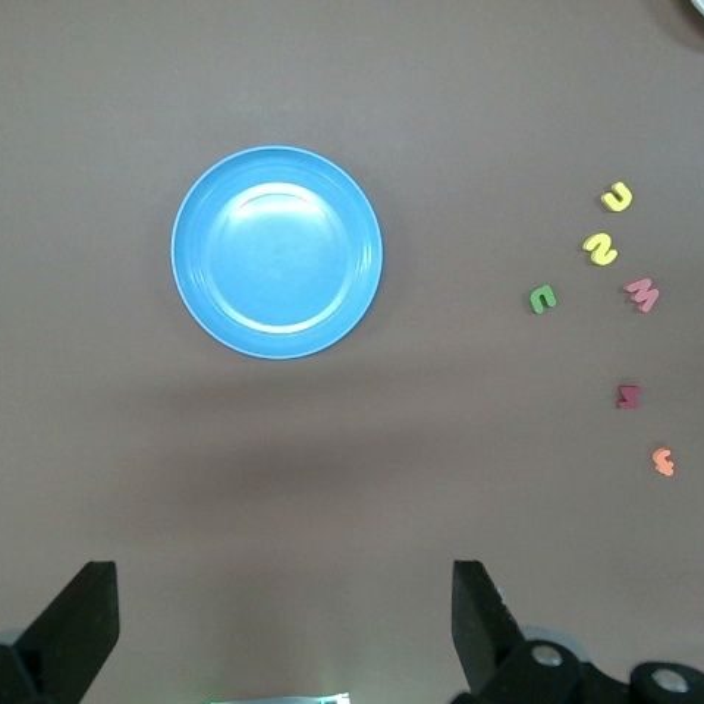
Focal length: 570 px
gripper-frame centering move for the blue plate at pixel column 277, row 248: left by 1.3 inches / up by 5.3 inches
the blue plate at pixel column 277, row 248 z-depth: 21.5 inches
